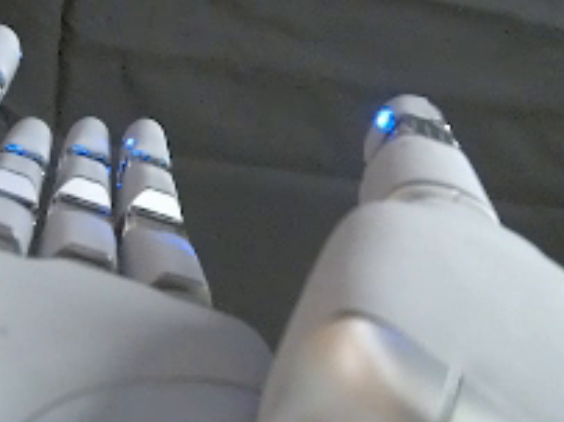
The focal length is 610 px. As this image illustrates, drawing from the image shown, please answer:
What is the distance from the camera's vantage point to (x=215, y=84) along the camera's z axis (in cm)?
63.5

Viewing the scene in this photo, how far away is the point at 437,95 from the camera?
0.737 m

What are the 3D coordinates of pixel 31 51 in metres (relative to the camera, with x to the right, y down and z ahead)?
(-0.241, -0.141, 0.549)

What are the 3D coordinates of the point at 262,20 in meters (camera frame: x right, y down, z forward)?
(-0.022, -0.188, 0.635)

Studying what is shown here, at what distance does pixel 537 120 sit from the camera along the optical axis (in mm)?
792

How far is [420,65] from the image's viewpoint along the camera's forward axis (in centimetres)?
71.8

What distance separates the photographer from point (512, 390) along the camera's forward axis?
0.057 meters

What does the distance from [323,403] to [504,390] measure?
15mm

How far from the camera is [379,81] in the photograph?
2.313 feet

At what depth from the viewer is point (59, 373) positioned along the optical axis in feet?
0.210

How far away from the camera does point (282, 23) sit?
644 mm

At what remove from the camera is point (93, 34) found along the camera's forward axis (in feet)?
1.867

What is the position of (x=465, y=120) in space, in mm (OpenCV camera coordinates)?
(212, -104, 759)
